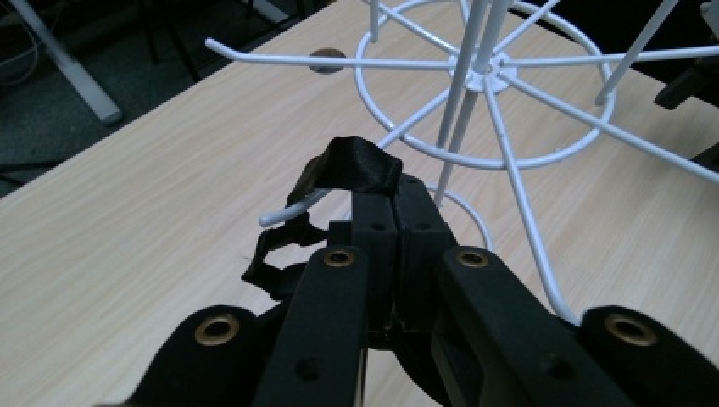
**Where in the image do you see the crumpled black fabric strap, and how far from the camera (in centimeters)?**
(351, 165), 11.8 centimetres

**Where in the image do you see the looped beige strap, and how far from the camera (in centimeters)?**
Not in this picture

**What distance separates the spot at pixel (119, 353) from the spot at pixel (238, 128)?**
23.9 centimetres

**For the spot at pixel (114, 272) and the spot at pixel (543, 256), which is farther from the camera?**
The spot at pixel (114, 272)

